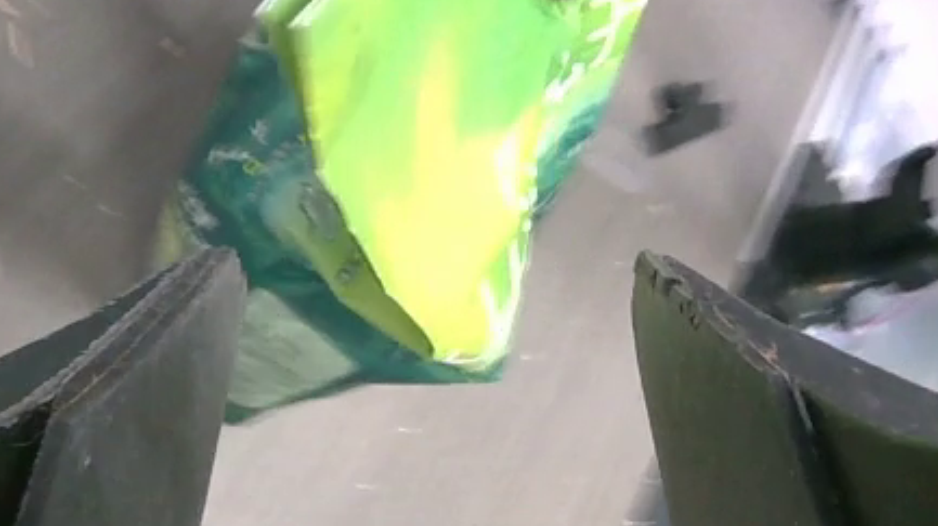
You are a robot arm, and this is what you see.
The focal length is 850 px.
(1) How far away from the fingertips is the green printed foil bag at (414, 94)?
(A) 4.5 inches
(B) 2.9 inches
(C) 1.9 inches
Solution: (B)
